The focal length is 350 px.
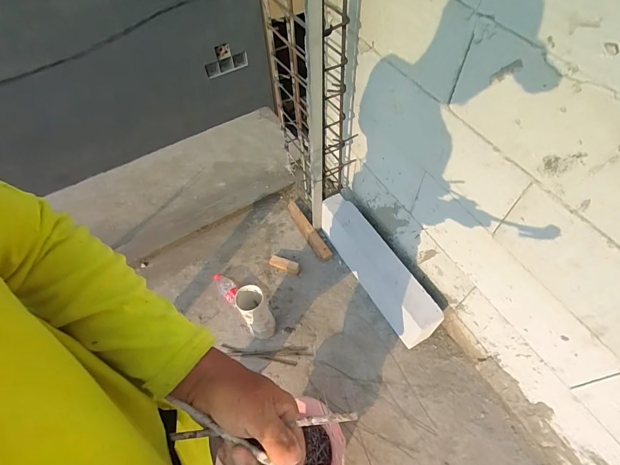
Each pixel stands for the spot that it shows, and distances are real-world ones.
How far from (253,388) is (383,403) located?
1.017m

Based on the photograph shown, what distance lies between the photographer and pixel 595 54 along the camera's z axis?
50.2 cm

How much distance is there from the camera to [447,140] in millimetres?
844

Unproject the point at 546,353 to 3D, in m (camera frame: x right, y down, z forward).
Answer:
(0.588, 0.301, 0.868)

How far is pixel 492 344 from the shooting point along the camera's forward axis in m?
1.052

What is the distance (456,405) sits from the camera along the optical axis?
3.789ft

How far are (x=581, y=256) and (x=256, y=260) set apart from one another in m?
1.129

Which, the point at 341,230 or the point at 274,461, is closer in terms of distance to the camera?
the point at 274,461

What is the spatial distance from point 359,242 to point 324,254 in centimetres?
18.2

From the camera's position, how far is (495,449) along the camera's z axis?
1084mm

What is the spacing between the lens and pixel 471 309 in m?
1.073

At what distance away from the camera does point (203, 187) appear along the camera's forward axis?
5.911ft

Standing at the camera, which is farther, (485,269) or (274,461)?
(485,269)

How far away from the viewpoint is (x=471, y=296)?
1048 millimetres

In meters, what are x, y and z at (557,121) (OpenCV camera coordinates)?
(0.416, -0.187, 0.589)

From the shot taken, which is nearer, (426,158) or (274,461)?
(274,461)

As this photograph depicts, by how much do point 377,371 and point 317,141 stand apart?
0.820 meters

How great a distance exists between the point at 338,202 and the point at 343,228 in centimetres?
10.8

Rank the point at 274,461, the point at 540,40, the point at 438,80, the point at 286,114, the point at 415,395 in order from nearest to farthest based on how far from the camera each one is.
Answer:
the point at 274,461 < the point at 540,40 < the point at 438,80 < the point at 415,395 < the point at 286,114

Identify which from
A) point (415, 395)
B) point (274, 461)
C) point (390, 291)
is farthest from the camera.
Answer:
point (390, 291)

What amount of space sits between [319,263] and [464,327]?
1.954 feet

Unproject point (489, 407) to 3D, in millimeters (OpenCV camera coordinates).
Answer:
(587, 571, 1143)

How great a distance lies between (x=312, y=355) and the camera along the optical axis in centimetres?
127.6
